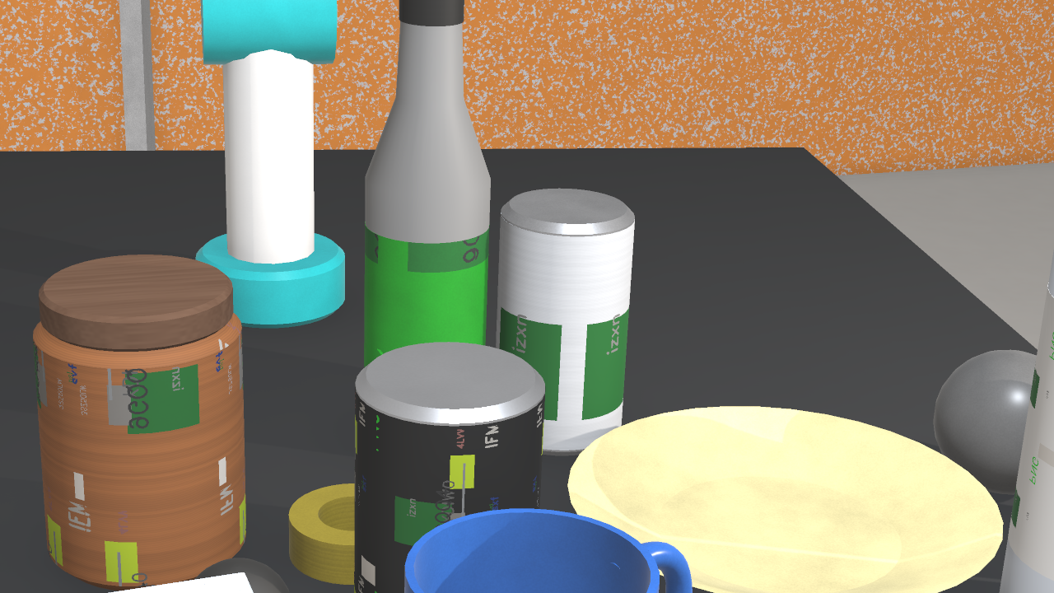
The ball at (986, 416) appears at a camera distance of 0.78m.
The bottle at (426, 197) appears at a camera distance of 0.77m.
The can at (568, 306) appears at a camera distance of 0.80m.
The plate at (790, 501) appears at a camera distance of 0.79m.
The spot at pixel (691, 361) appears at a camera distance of 0.96m.
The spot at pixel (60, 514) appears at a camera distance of 0.69m.
